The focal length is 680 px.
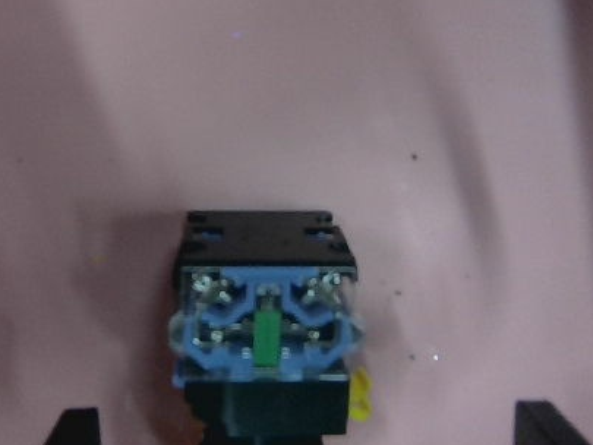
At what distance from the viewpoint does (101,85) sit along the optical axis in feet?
0.447

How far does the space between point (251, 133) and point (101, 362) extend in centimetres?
6.6

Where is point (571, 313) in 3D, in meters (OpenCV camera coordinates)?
(0.067, 0.022, 0.172)

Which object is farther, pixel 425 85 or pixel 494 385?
pixel 494 385

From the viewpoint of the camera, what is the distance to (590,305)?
0.562 feet

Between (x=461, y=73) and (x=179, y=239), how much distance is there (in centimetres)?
7.1

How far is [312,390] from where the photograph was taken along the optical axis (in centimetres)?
13.5

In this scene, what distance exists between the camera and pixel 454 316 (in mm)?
168

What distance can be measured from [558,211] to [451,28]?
0.166ft

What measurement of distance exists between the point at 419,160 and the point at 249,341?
5.5cm

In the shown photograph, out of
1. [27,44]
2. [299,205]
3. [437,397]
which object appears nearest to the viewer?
[27,44]

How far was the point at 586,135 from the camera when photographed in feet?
0.505

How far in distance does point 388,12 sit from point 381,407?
97 mm

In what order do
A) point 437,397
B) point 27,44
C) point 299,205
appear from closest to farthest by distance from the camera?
1. point 27,44
2. point 299,205
3. point 437,397

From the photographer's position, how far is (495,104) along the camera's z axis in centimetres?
14.9

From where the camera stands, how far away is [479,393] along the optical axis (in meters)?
0.178

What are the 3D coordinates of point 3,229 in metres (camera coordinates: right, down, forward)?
(-0.064, 0.002, 0.146)

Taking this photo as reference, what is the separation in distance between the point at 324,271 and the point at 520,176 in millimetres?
55

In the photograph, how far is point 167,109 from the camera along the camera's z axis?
0.459ft

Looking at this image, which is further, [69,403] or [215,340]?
[69,403]

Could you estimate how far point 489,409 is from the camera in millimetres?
180

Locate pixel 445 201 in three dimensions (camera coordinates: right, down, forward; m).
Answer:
(0.034, -0.005, 0.156)
